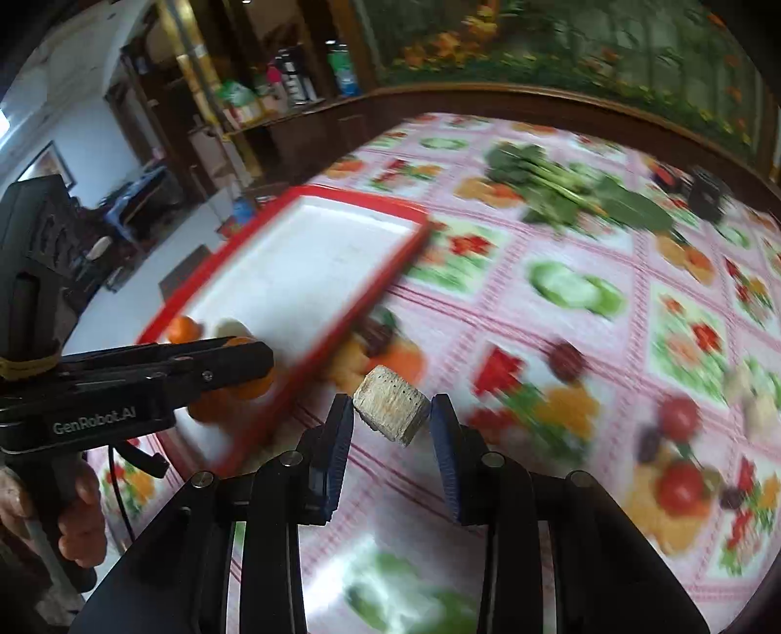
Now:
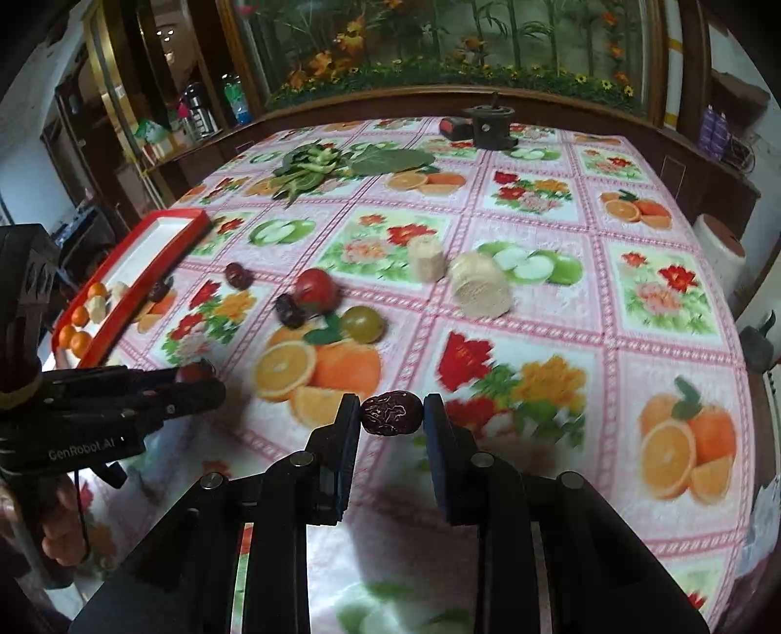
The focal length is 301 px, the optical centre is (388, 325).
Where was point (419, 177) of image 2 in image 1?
[677, 247]
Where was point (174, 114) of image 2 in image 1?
[262, 78]
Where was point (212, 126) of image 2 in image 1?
[309, 94]
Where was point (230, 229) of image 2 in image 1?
[474, 252]
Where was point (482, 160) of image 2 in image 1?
[707, 235]
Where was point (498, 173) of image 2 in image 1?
[725, 260]
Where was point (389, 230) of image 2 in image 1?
[691, 327]
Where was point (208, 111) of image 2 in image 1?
[305, 78]
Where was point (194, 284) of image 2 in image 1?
[461, 345]
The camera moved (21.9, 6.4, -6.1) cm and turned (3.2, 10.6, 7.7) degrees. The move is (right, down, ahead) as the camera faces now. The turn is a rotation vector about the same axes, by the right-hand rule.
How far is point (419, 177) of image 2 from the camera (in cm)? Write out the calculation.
Match in image 1: (677, 247)
Lens distortion: too large to triangulate
Depth by eye ≈ 31.7 cm
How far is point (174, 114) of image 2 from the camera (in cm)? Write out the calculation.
Match in image 1: (262, 78)
Lens distortion: too large to triangulate
Depth by eye ≈ 124.2 cm
